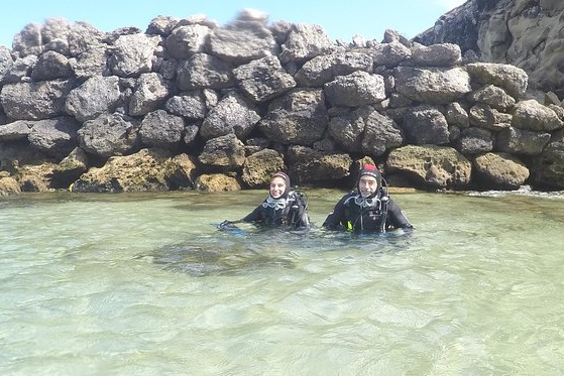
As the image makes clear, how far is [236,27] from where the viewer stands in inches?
687

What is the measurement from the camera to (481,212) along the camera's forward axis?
1098cm

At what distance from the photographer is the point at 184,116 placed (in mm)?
16393

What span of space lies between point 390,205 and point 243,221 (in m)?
2.47

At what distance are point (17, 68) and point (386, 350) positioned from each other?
18245 millimetres

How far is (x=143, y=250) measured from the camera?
7067mm

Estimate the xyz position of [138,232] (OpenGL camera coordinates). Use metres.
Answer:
(-2.47, -0.76, -8.55)

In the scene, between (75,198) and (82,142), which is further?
(82,142)

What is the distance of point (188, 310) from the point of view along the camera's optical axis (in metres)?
4.56

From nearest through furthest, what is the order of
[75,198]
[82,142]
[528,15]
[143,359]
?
[143,359] → [75,198] → [82,142] → [528,15]

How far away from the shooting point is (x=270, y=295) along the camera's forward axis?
501 cm

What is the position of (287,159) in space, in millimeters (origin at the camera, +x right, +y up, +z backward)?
(161, 930, -16475)

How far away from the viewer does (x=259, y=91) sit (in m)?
16.4

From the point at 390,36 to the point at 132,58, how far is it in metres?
9.61

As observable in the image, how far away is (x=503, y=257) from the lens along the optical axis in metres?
6.74

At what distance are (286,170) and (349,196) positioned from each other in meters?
8.16

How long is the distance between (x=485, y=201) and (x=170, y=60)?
1121 cm

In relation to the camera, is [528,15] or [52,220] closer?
[52,220]

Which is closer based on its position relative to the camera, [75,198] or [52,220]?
[52,220]

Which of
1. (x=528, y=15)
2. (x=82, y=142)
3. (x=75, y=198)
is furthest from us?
(x=528, y=15)

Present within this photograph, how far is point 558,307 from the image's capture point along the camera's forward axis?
4697 mm

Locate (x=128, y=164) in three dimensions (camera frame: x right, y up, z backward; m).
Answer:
(-4.94, 0.75, -15.96)

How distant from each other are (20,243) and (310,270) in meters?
4.53
